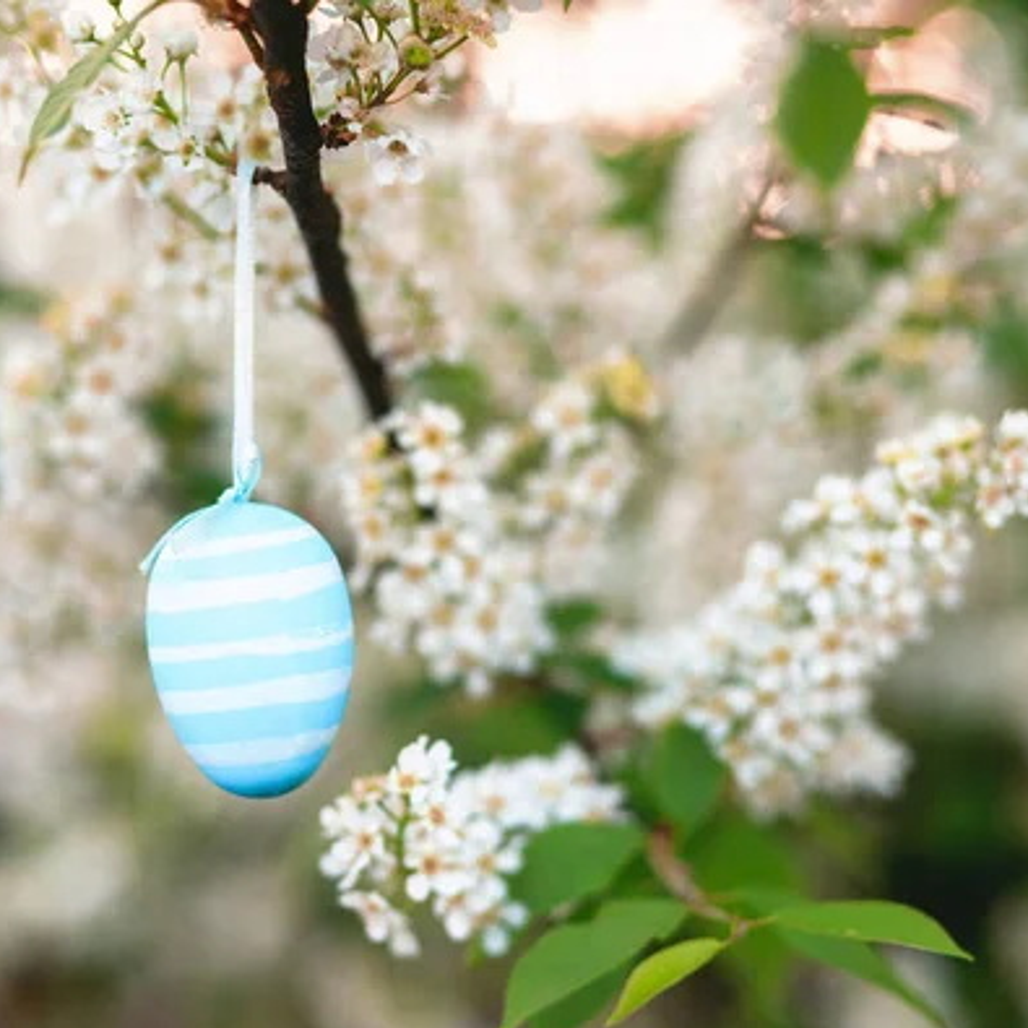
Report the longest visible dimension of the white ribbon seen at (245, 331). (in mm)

It's 65 millimeters long.

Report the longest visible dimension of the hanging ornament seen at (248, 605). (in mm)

It's 120 millimeters long.

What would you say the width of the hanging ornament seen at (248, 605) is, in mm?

Just about 37 millimeters.

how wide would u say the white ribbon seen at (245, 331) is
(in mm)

Something like 4 millimeters.

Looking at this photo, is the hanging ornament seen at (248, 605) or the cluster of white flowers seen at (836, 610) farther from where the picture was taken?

The cluster of white flowers, by depth.

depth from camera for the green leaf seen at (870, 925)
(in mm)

Around 391 millimeters.

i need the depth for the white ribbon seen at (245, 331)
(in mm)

Maybe 413 millimeters.

